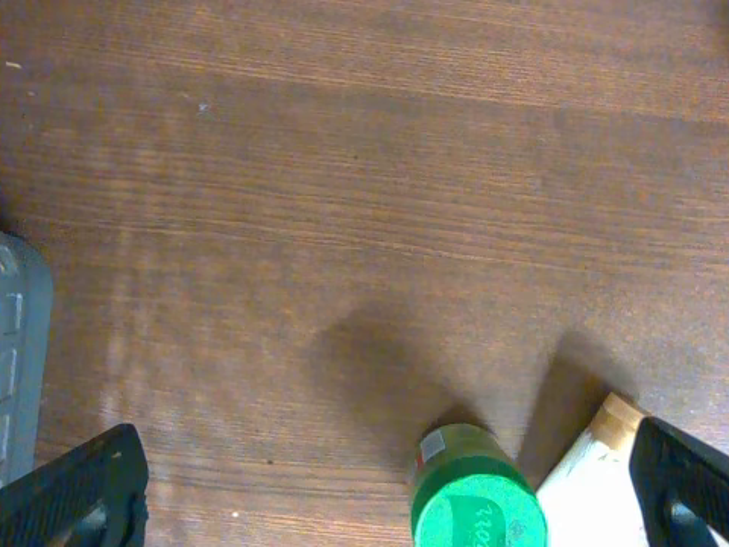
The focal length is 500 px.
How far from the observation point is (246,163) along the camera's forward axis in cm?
32.5

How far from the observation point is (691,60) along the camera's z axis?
1.019 ft

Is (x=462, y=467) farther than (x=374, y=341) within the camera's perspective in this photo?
No

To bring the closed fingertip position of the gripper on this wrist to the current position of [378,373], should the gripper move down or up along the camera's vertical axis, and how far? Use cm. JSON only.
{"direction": "down", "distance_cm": 3.0}

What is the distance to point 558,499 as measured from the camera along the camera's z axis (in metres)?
0.312

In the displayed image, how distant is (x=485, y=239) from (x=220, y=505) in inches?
9.60

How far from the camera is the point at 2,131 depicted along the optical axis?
33.3 cm

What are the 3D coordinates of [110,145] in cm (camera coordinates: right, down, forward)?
(-16.6, -8.4, 33.0)

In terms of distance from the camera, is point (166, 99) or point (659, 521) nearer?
point (659, 521)

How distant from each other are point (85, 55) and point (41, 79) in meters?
0.033

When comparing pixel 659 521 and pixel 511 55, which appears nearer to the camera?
pixel 659 521

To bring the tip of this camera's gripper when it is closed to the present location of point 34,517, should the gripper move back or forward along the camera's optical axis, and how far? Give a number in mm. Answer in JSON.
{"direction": "back", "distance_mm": 27}

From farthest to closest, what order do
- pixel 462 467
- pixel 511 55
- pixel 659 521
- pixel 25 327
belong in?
pixel 511 55 → pixel 25 327 → pixel 462 467 → pixel 659 521

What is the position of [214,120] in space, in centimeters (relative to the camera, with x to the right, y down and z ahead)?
(-9.7, -10.0, 32.7)

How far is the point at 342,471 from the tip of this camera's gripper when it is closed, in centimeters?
24.5

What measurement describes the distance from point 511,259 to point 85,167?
0.931 feet

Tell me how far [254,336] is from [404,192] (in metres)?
0.135

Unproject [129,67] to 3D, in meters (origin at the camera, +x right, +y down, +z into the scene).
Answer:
(-0.153, -0.135, 0.330)

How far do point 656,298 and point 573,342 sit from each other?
0.203 feet

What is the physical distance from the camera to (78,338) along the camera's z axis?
33.0 centimetres

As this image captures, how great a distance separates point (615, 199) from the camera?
1.024 ft

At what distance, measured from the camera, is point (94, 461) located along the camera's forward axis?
0.081m

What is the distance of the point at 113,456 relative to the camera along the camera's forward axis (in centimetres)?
8.6

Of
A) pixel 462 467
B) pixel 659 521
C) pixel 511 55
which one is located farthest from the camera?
pixel 511 55

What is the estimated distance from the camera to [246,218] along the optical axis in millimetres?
325

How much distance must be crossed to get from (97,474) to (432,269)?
0.255m

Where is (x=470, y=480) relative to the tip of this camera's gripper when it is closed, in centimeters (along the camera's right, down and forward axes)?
(4.7, 6.5, 13.8)
